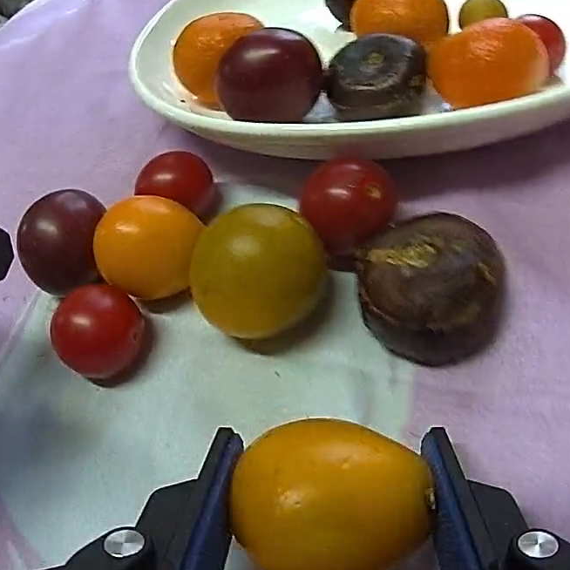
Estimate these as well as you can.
Would a rightward swipe starting at the dark brown fruit @ x=429, y=274, as seen by the camera, head toward the yellow-orange tomato @ x=144, y=238?
No.
Is this statement true or false: the dark brown fruit @ x=429, y=274 is not to the right of the yellow-orange tomato @ x=144, y=238?
False.
